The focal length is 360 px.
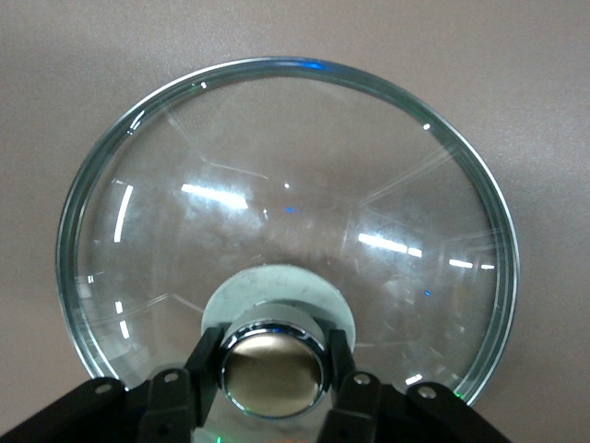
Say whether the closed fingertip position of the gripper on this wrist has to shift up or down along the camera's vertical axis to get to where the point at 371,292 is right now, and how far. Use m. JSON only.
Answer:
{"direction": "up", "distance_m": 0.027}

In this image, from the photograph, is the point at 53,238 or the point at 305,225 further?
the point at 53,238

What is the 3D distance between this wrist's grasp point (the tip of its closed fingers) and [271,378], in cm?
3.4

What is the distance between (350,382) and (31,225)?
0.20 metres

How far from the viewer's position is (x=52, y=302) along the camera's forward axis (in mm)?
216

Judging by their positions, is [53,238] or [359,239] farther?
[53,238]

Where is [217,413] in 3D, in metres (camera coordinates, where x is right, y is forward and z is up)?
(-0.049, 0.215, -0.114)

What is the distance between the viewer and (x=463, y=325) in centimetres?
19.2

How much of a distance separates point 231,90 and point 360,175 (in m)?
0.08

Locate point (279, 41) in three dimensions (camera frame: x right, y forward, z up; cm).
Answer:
(-0.9, 16.9, 8.7)

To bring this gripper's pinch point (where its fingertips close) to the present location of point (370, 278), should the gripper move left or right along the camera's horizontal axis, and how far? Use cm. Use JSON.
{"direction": "right", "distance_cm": 4.8}

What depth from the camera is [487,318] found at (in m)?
0.19

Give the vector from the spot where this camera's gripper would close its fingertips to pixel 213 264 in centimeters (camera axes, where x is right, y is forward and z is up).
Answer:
(-3.4, 2.5, 4.2)

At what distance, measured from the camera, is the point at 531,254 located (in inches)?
7.38

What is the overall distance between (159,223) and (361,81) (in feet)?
0.41

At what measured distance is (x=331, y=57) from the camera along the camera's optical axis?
6.65 inches

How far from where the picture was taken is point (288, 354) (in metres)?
0.13

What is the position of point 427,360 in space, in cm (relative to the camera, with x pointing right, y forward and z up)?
(7.2, 19.8, -7.5)

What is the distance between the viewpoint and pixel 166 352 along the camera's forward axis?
0.21 metres

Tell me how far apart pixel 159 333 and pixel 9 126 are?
13.7cm

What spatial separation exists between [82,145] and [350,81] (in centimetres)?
14.4

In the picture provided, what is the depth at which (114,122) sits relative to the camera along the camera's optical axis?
0.572 feet

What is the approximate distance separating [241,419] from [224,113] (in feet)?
0.58

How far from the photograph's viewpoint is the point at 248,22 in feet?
0.55
